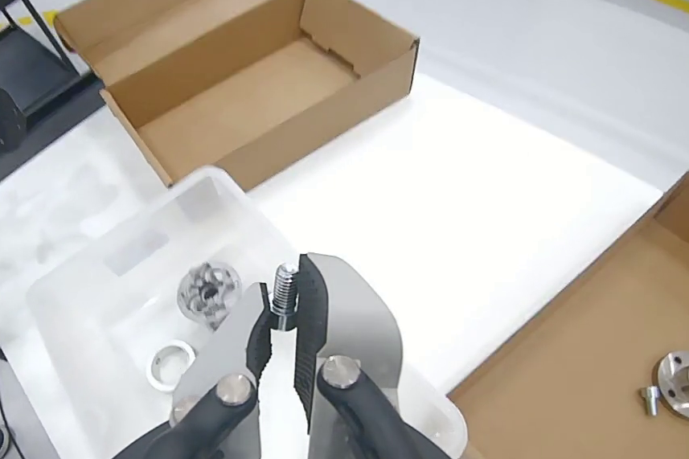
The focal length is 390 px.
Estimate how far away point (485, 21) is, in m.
1.336
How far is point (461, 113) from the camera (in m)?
0.448
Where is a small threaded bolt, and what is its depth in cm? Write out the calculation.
Position in the image: (286, 293)
Edge pixels: (283, 330), (285, 264)
Span in the image = √((285 - 283)² + (330 - 264)²) = 66 px
True span ≈ 2.0 cm
Distance = focal length · true span / span in the image = 390 · 2.0 / 66 = 11.8 cm
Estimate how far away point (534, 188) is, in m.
0.382
